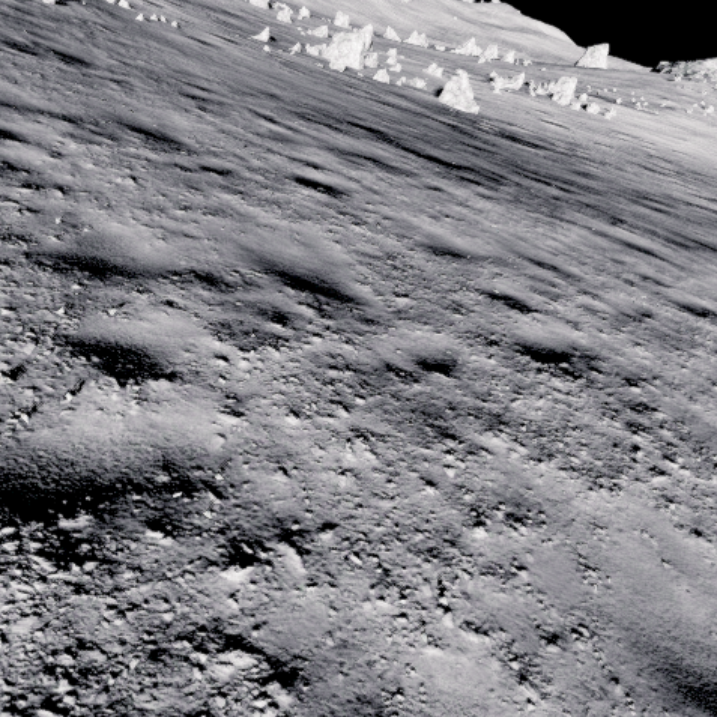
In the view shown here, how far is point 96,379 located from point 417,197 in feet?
21.1

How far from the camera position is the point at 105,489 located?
82.6 inches

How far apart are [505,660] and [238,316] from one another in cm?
275

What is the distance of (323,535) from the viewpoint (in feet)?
7.37

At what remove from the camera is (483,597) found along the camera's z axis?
2235 mm

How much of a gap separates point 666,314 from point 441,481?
5589 mm

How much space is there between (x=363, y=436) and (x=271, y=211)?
359cm

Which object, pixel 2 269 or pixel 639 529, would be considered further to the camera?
pixel 2 269

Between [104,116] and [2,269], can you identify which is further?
[104,116]

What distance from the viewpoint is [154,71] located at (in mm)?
10068

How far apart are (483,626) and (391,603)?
1.43ft

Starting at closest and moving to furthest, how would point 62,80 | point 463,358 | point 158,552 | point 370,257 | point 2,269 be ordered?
point 158,552 < point 2,269 < point 463,358 < point 370,257 < point 62,80

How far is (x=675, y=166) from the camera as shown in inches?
989

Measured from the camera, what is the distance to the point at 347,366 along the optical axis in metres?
3.50

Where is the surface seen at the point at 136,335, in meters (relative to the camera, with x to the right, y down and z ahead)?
(-1.44, -0.14, 3.06)

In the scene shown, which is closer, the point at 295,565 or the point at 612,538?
the point at 295,565

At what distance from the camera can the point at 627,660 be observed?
2.19 meters

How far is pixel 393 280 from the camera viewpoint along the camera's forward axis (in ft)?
16.4

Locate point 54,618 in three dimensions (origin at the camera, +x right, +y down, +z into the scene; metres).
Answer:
(-1.10, 0.94, 1.61)

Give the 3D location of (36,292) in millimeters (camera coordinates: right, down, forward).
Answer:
(-2129, -429, 3125)

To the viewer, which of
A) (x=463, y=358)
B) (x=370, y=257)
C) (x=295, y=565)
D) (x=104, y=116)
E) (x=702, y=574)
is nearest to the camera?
(x=295, y=565)

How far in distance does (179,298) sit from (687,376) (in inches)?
201

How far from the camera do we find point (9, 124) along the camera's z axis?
17.9 ft
